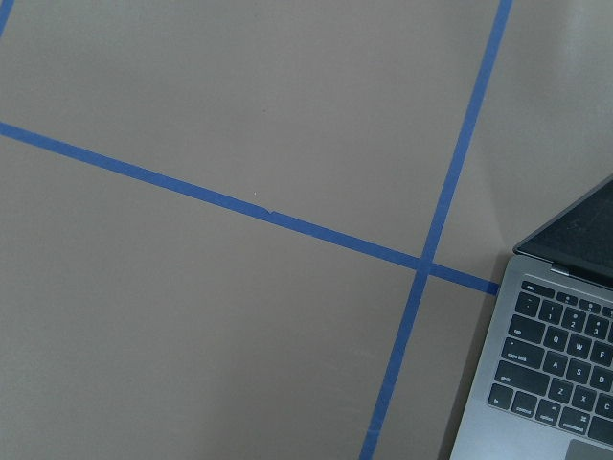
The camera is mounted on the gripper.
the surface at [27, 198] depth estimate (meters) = 0.366
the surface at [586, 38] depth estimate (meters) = 0.374
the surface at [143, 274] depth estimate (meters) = 0.362
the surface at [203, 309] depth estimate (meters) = 0.360
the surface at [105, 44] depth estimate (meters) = 0.375
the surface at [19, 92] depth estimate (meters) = 0.372
